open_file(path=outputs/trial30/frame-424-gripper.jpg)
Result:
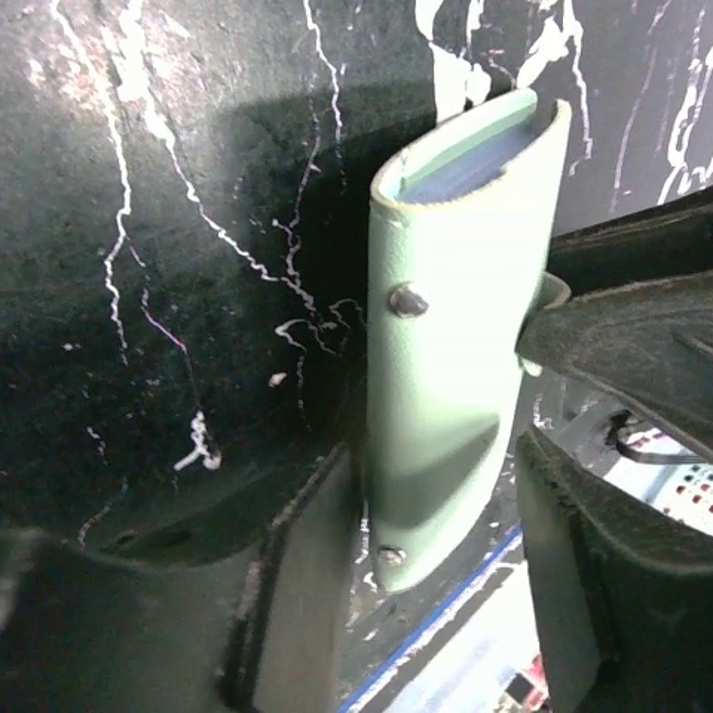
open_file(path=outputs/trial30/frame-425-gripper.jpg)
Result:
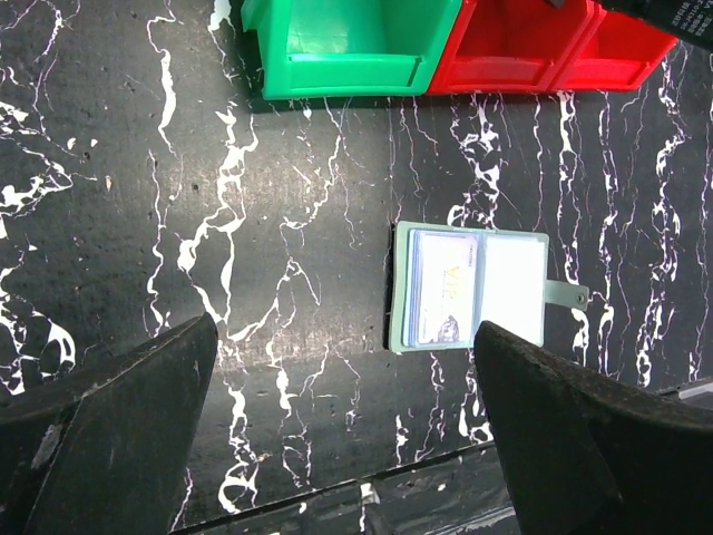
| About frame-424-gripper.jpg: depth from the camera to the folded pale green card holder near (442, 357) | 11.0 centimetres |
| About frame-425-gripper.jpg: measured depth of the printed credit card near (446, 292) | 35.4 centimetres |
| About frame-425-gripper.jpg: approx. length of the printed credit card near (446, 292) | 8.8 centimetres |
